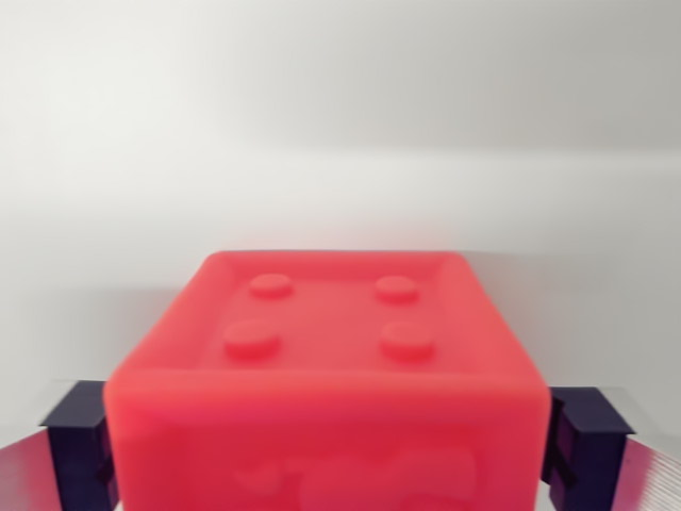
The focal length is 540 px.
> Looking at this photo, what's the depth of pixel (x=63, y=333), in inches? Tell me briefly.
Close to 4.7 in.
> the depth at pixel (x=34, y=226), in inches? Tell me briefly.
Approximately 4.4 in.
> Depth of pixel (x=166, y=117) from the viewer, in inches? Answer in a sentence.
It's roughly 4.2 in from the lens.
